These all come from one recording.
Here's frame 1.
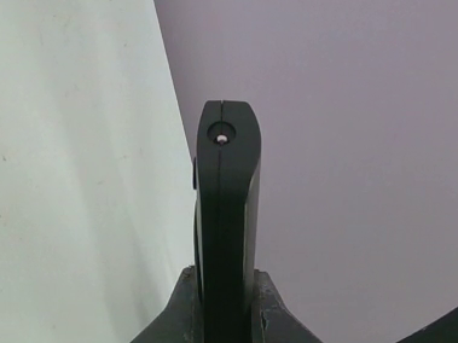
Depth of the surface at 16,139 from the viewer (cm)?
33.1 centimetres or so.
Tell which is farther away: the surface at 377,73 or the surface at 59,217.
I think the surface at 377,73.
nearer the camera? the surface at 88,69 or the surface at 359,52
It's the surface at 88,69.
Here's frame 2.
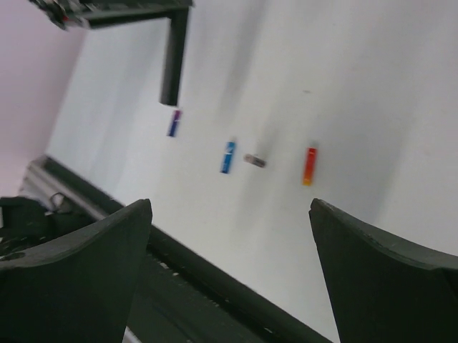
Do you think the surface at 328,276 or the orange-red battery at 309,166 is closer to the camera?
The surface at 328,276 is nearer.
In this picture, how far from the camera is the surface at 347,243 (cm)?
About 10.1 centimetres.
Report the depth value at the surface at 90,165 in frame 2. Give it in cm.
I'd estimate 55.7 centimetres.
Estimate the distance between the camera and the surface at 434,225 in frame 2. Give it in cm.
The surface at 434,225 in frame 2 sits about 25.3 centimetres away.
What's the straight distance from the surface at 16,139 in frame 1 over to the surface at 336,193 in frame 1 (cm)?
Close to 51.3 centimetres.
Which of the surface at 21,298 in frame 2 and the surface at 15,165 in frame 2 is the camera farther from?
The surface at 15,165 in frame 2, by depth.
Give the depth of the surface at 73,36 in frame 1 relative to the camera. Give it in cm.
Around 43.2 centimetres.
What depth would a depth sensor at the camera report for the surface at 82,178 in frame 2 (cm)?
The camera is 57.0 centimetres from the surface at 82,178 in frame 2.
